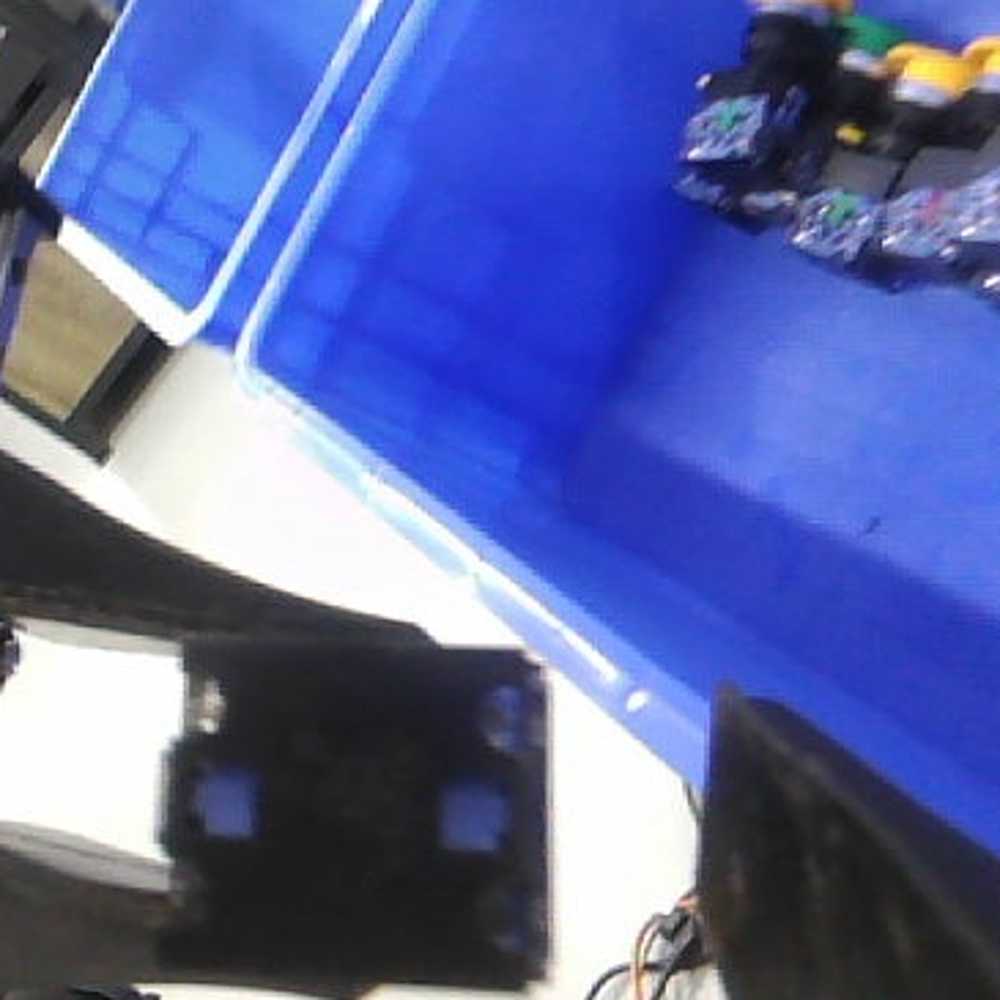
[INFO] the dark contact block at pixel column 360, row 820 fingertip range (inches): 0.1
